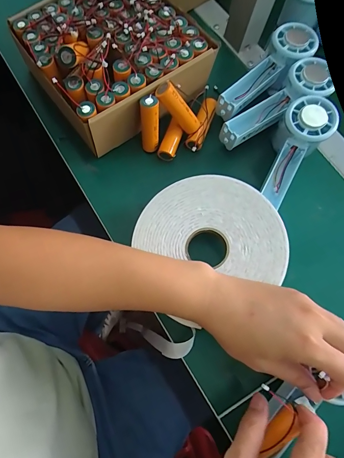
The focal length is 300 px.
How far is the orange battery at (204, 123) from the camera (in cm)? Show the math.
Edge pixels: (213, 98), (190, 150)
True size ~ 7.3 cm
Apparent size = sqrt((213 - 190)**2 + (150 - 98)**2) = 57 px
Depth = focal length * true size / apparent size = 300 * 7.3 / 57 = 38.4 cm
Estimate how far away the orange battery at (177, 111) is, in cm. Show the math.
Edge pixels: (159, 85), (196, 131)
True size ~ 7.0 cm
Apparent size = sqrt((196 - 159)**2 + (131 - 85)**2) = 59 px
Depth = focal length * true size / apparent size = 300 * 7.0 / 59 = 35.6 cm
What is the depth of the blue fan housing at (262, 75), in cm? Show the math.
Edge pixels: (216, 109), (314, 31)
True size ~ 16.0 cm
Apparent size = sqrt((314 - 216)**2 + (109 - 31)**2) = 125 px
Depth = focal length * true size / apparent size = 300 * 16.0 / 125 = 38.4 cm
